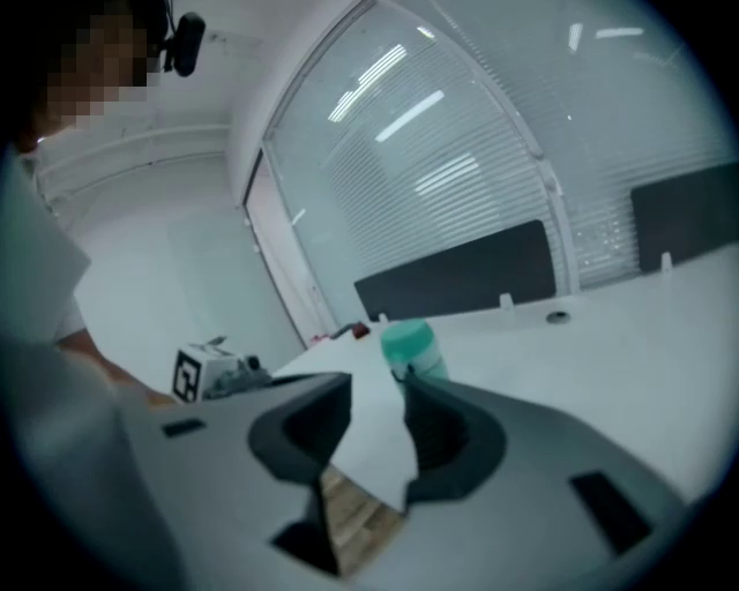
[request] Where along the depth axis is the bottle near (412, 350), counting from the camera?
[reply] 6.0 inches
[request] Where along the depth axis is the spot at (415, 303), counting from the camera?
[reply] 27.8 inches
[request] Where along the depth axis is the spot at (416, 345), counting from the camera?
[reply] 6.1 inches
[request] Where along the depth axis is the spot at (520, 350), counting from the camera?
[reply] 12.5 inches
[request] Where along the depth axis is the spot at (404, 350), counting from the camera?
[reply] 6.0 inches
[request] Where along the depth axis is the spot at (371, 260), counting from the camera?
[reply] 31.9 inches
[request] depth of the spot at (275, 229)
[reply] 79.1 inches
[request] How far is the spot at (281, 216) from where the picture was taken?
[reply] 78.2 inches
